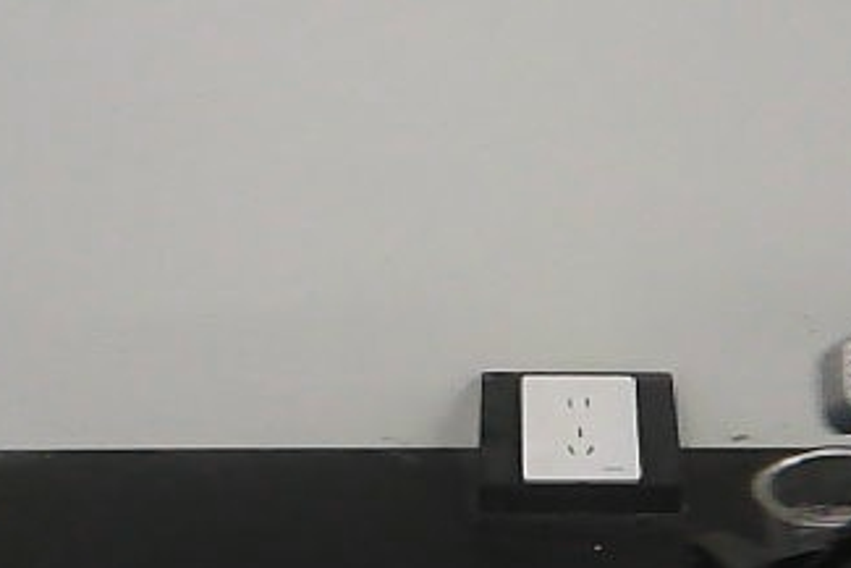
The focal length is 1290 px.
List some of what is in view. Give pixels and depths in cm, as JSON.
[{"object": "black socket mounting box", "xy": [504, 485], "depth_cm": 92.2}]
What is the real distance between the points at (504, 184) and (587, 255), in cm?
8.2
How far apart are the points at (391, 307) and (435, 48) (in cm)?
19.7
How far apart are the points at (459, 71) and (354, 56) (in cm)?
7.2
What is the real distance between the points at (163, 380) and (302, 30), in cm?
29.3
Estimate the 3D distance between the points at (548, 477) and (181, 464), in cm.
29.4
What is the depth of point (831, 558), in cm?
36.1
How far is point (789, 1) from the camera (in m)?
0.87
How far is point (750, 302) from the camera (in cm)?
95.8
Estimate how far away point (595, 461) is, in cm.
92.5
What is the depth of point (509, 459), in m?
0.94
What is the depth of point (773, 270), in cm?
94.5
